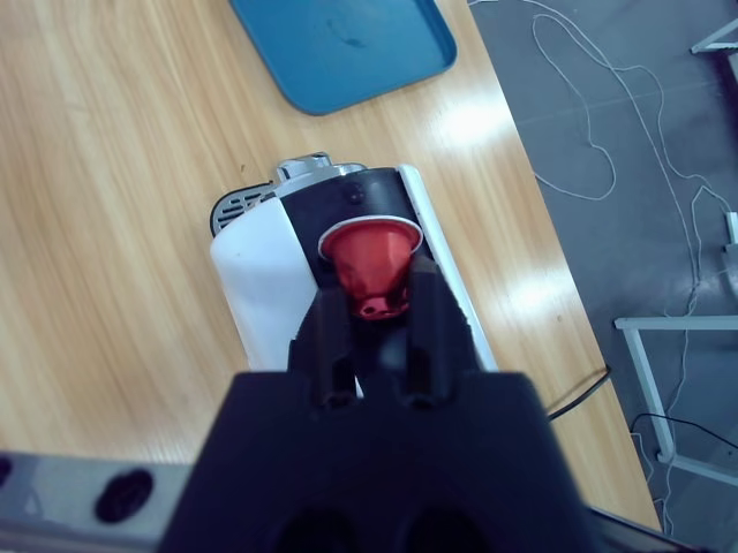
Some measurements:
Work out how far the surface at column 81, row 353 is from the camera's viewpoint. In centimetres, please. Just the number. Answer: 26.1
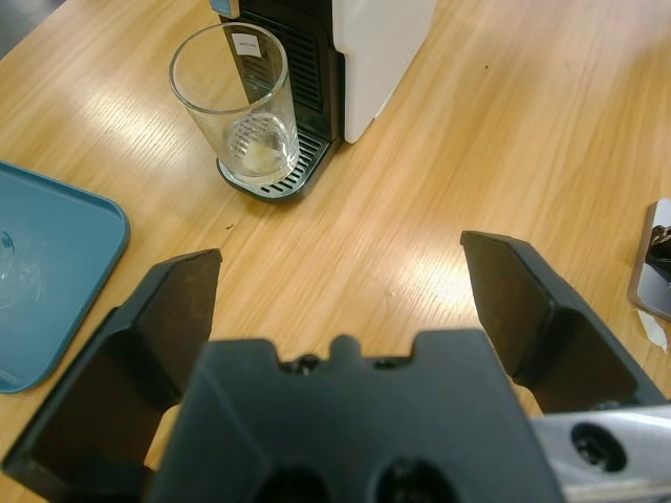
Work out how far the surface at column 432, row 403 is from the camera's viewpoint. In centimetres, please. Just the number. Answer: 4.7
